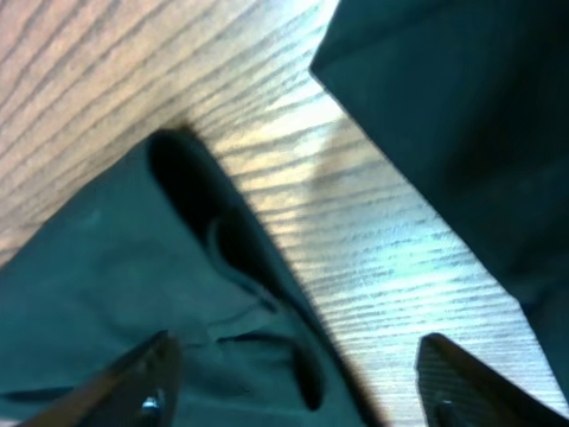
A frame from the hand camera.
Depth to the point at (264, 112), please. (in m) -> 0.137 metres.
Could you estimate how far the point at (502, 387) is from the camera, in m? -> 0.063 metres.
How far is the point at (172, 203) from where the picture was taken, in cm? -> 16.2 centimetres.
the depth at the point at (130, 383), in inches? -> 2.7 inches.
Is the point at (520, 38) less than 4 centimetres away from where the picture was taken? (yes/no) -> No.
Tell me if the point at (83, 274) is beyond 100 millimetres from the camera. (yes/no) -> Yes.
